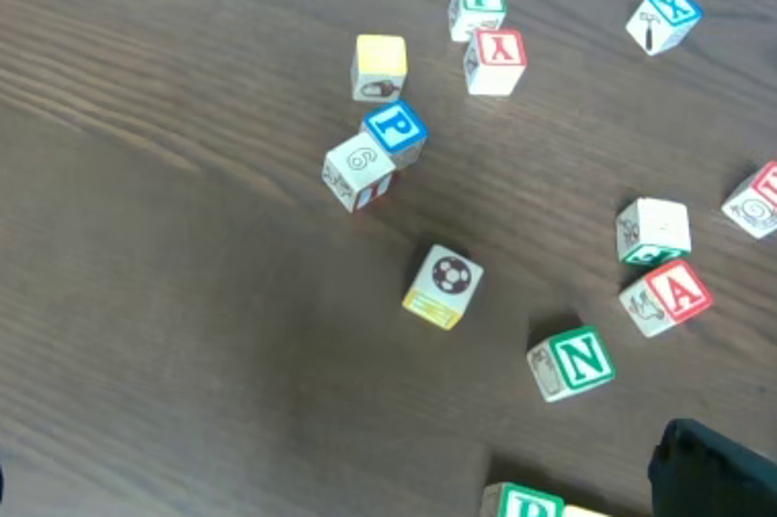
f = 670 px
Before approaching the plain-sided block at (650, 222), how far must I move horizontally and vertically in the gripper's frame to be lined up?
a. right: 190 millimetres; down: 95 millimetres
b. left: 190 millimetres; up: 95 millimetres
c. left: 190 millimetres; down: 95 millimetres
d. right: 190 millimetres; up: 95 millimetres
a.
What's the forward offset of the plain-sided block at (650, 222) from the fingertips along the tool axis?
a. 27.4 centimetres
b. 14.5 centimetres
a.
